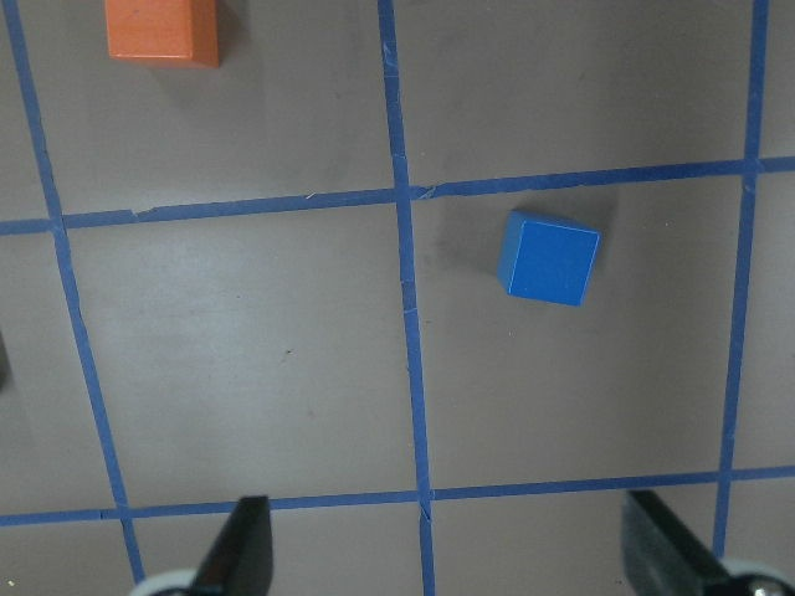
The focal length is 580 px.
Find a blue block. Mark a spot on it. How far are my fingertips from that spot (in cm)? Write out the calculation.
Where the fingertips would meet: at (442, 506), depth ≈ 16.0 cm
Blue block: at (548, 257), depth ≈ 35.7 cm
Ahead = object depth - fingertip depth = 35.7 - 16.0 = 19.7 cm
Right of the fingertips ≈ 8.0 cm
Down from the fingertips ≈ -8.3 cm
Straight-line distance = sqrt(ahead^2 + right^2 + down^2) = sqrt(19.7^2 + 8.0^2 + (-8.3)^2) = 22.8 cm
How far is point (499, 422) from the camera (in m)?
0.442
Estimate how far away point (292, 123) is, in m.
0.386
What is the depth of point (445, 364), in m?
0.430
